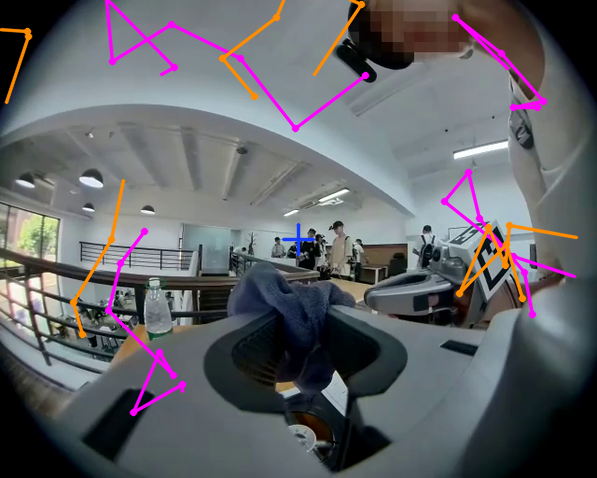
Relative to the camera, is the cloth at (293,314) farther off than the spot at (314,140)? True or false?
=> False.
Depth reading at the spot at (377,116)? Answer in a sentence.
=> The z-distance from the camera to the spot at (377,116) is 1.81 meters.
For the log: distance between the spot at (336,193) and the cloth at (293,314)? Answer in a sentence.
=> The spot at (336,193) and the cloth at (293,314) are 4.19 meters apart.
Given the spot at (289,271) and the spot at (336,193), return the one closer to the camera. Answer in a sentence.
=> In the depth comparison of the spot at (289,271) and the spot at (336,193), the closer one is the spot at (289,271).
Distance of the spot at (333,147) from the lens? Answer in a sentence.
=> Measured from the camera, the spot at (333,147) is 1.40 meters away.
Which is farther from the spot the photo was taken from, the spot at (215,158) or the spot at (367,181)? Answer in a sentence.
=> Ranking the spot at (215,158) and the spot at (367,181) by depth, the farther comes out as the spot at (215,158).
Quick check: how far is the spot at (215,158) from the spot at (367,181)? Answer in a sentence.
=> The direct distance between the spot at (215,158) and the spot at (367,181) works out to 3.92 meters.
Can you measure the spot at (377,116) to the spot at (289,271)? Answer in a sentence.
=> Measured point to point, the spot at (377,116) and the spot at (289,271) are 2.90 meters apart.
